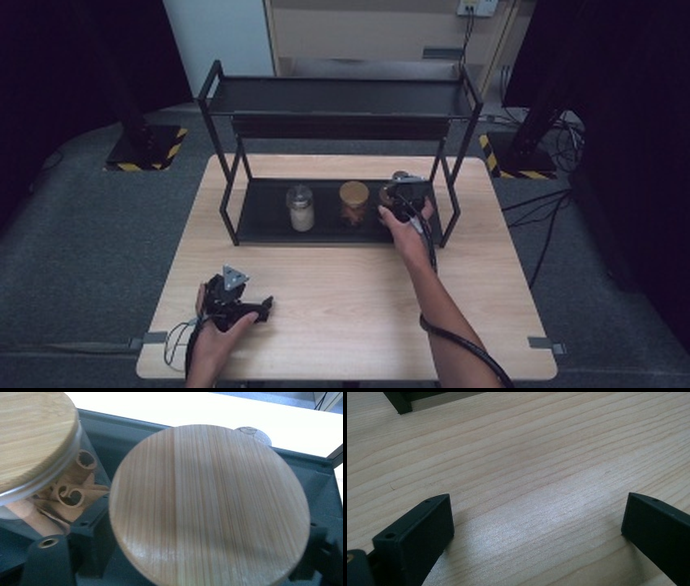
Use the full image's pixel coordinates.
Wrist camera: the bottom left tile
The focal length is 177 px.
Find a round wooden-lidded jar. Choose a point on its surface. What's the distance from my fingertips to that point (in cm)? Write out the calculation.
Where the fingertips would meet: pixel (184, 499), depth ≈ 11.2 cm
Round wooden-lidded jar: pixel (208, 505), depth ≈ 5.4 cm
Forward = object depth - fingertip depth = 5.4 - 11.2 = -5.8 cm
Right of the fingertips ≈ 0.2 cm
Down from the fingertips ≈ -0.1 cm
Total distance = √(forward² + right² + down²) = √((-5.8)² + 0.2² + (-0.1)²) = 5.8 cm
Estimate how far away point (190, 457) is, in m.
0.063
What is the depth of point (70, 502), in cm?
9.7
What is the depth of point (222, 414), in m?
0.236
